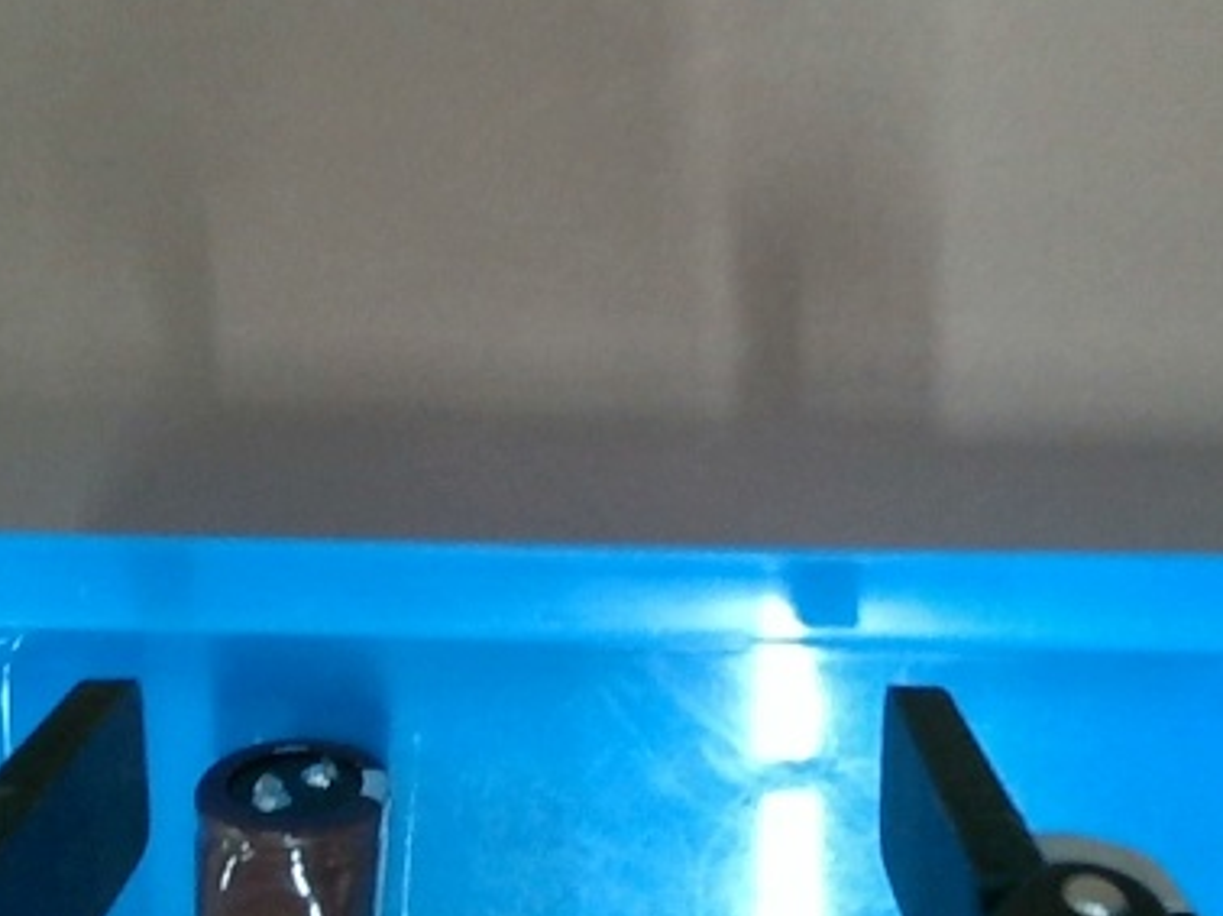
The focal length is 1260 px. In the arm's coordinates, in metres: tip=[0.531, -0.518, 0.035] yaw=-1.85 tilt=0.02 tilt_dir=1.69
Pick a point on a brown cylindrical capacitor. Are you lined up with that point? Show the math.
Brown cylindrical capacitor: pixel (292, 814)
Spot straight below the gripper: (536, 630)
Error right in the picture ~ -0.036 m
Error up in the picture ~ -0.021 m
Picture right, in the arm's axes = (cos(yaw), sin(yaw)) = (cos(-1.85), sin(-1.85)) = (-0.276, -0.961)
Picture up, in the arm's axes = (-sin(yaw), cos(yaw)) = (0.961, -0.276)
Move = error right * picture right + error up * picture up = -0.036 * (-0.276, -0.961) + (-0.021) * (0.961, -0.276) = (-0.010, 0.040) m
Target = tip + move = (0.531, -0.518) + (-0.010, 0.040) = (0.521, -0.478) m
Length of the move = sqrt((-0.010)**2 + 0.040**2) = 0.041 m
Lined up (within 0.02 m)? 0.041 >= 0.02, so no
